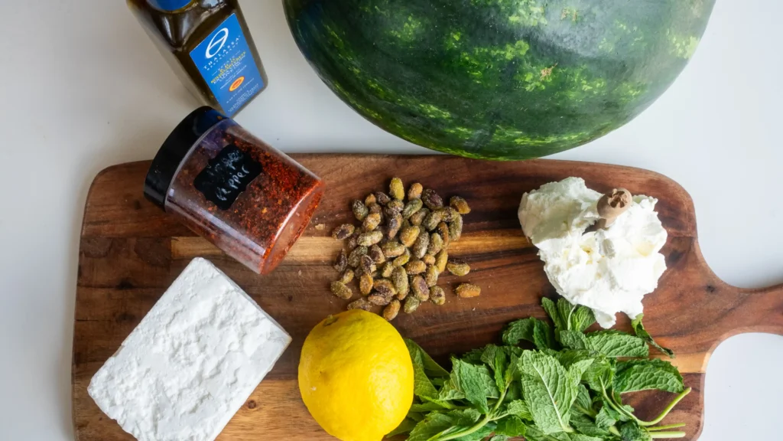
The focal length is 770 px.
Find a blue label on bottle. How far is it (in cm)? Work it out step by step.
Pixel: (229, 66)
Edges: (219, 26), (238, 108)
Size in pixels = √((238 - 219)² + (108 - 26)²) = 84 px
Actual size ≈ 5.1 cm
Distance = focal length × actual size / size in pixels = 770 × 5.1 / 84 = 46.7 cm
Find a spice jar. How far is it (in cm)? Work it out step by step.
Pixel: (233, 188)
Edges: (163, 145), (300, 233)
Size in pixels = √((300 - 163)² + (233 - 145)²) = 163 px
Actual size ≈ 9.8 cm
Distance = focal length × actual size / size in pixels = 770 × 9.8 / 163 = 46.3 cm
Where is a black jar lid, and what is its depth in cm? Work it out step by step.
Pixel: (177, 151)
Edges: (145, 197), (209, 106)
Size in pixels = √((209 - 145)² + (197 - 106)²) = 111 px
Actual size ≈ 6.4 cm
Distance = focal length × actual size / size in pixels = 770 × 6.4 / 111 = 44.4 cm
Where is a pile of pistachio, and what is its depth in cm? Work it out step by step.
Pixel: (400, 249)
Edges: (342, 298), (461, 197)
Size in pixels = √((461 - 342)² + (298 - 197)²) = 156 px
Actual size ≈ 10.2 cm
Distance = focal length × actual size / size in pixels = 770 × 10.2 / 156 = 50.3 cm
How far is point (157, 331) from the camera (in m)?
0.455
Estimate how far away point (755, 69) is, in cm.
56.2
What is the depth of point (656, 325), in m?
0.514
